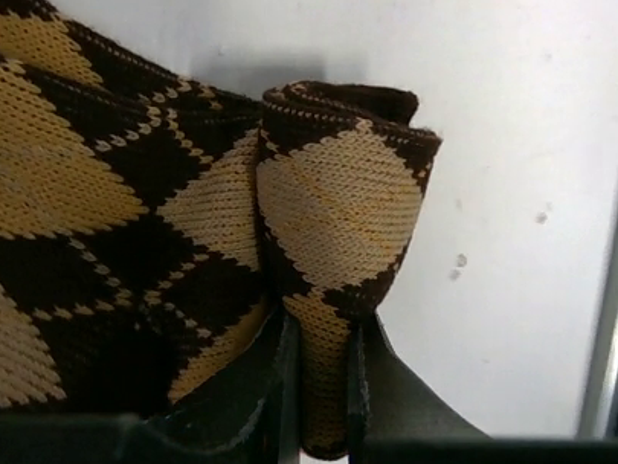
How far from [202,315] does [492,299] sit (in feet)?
0.37

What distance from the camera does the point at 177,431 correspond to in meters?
0.07

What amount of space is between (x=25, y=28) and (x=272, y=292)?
7.2 centimetres

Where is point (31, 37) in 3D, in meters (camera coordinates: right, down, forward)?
(-0.052, -0.037, 0.117)

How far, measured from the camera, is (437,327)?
194mm

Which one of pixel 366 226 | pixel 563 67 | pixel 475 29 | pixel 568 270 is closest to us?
pixel 366 226

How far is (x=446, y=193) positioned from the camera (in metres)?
0.18

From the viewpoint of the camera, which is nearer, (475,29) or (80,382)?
(80,382)

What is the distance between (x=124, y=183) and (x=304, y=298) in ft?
0.14

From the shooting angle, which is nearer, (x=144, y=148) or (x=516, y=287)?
(x=144, y=148)

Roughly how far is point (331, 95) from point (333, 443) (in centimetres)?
7.4

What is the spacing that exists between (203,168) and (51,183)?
1.19 inches

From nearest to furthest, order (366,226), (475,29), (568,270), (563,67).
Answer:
(366,226) → (475,29) → (563,67) → (568,270)

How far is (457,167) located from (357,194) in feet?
0.25

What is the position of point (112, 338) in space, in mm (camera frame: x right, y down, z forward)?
(-41, 23, 129)

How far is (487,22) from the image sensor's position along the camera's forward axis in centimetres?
17.6

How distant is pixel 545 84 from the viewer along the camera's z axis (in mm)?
194

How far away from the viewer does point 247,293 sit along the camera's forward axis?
0.14 metres

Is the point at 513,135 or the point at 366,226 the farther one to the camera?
the point at 513,135

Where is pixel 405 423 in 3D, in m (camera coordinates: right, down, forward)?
(0.013, 0.025, 0.076)

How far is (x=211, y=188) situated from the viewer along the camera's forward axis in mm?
130

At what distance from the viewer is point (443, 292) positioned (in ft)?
0.63

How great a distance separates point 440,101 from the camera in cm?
17.4
